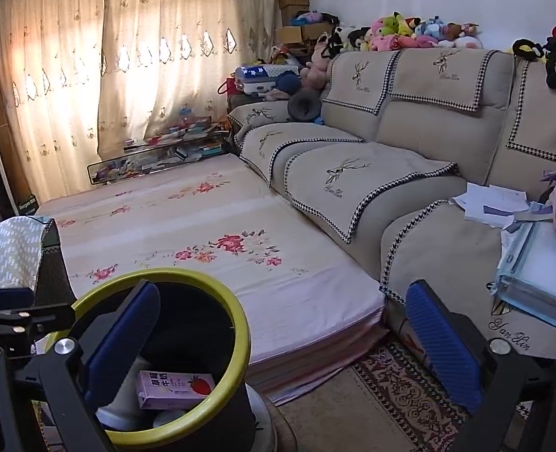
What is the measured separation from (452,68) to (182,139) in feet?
6.916

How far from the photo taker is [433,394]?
0.735 metres

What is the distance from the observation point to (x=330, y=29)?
2019 mm

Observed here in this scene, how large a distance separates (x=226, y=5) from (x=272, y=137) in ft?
5.554

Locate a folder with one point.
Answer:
[548, 280]

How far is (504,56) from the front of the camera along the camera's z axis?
32.93 inches

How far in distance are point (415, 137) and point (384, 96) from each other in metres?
0.374

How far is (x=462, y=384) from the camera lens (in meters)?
0.065

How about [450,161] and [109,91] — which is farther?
[109,91]

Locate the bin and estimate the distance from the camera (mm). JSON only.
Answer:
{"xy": [187, 431], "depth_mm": 181}

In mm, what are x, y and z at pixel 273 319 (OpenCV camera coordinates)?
(-14, 284, 885)

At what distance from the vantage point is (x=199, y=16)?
2192mm

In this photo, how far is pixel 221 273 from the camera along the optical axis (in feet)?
3.639

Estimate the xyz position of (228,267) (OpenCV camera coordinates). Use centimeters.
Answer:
(-19.2, 16.1, 114.4)

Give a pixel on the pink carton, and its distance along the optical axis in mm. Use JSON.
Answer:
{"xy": [175, 388], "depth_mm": 366}

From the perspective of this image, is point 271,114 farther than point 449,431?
Yes

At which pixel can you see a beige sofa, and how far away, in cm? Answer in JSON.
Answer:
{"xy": [407, 173], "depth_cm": 99.6}

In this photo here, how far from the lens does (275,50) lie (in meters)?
2.435

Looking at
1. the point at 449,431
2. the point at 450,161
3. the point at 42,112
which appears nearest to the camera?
the point at 449,431

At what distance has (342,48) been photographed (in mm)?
1932

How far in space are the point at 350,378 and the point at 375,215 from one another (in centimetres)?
52.9

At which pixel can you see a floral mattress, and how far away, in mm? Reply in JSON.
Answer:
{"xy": [211, 251], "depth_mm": 1246}

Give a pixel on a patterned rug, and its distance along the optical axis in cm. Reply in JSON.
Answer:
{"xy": [382, 418], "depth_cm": 71.2}
